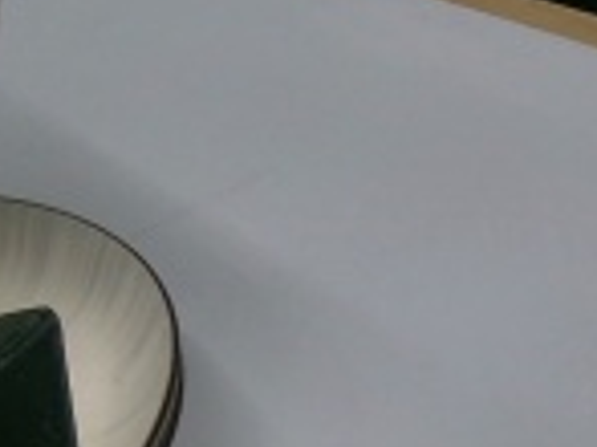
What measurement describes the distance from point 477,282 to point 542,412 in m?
0.066

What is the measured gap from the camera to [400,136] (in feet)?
1.308

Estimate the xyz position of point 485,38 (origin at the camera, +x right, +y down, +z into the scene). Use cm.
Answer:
(10.5, -10.2, 49.2)

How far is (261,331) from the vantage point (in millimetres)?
286

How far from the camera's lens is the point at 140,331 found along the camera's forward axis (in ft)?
0.777

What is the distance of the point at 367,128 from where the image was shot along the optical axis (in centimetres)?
40.5

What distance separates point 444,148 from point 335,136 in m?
0.049

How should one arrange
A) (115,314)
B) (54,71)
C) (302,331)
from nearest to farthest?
1. (115,314)
2. (302,331)
3. (54,71)

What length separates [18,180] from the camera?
37.4 cm

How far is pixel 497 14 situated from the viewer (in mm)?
548

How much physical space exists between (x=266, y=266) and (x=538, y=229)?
0.337 ft

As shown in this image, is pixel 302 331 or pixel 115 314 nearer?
pixel 115 314

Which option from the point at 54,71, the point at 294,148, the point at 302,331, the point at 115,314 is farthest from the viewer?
the point at 54,71

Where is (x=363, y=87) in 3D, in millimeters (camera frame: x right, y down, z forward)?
(34, -66, 445)

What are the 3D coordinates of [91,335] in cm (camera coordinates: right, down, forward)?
(-5.5, 3.1, 25.1)

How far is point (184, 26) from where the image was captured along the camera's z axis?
1.696 ft

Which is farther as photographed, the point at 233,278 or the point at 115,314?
the point at 233,278

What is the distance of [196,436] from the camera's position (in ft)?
0.815

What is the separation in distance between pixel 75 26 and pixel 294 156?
0.192 metres

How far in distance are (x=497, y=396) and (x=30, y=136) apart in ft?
0.811

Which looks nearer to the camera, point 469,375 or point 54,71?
point 469,375

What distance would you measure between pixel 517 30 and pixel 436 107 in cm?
11.4

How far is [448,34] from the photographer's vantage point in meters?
0.501
